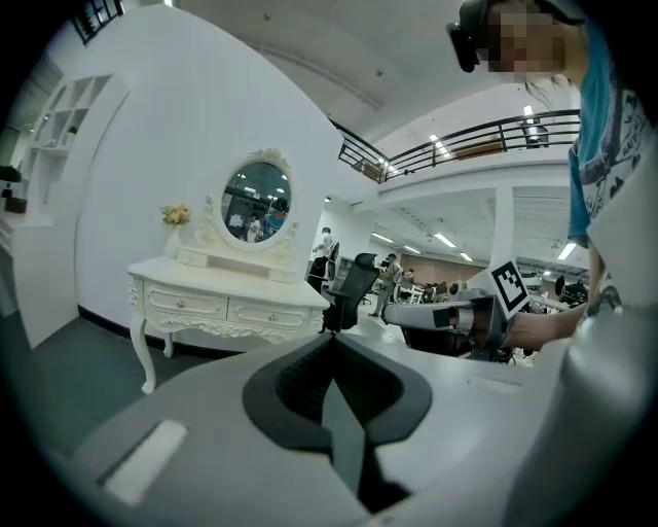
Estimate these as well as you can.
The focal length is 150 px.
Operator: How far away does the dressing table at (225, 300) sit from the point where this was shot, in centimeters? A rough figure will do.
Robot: 58 cm, roughly.
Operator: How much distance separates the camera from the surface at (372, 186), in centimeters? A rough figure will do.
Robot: 310 cm, roughly.
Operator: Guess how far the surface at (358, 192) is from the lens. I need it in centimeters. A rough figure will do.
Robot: Depth: 314 cm.
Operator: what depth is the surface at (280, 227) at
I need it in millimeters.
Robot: It's about 1004 mm away.
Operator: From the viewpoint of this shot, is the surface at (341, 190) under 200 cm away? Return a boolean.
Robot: false
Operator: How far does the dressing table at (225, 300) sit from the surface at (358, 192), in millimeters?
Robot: About 3212 mm, straight-line.
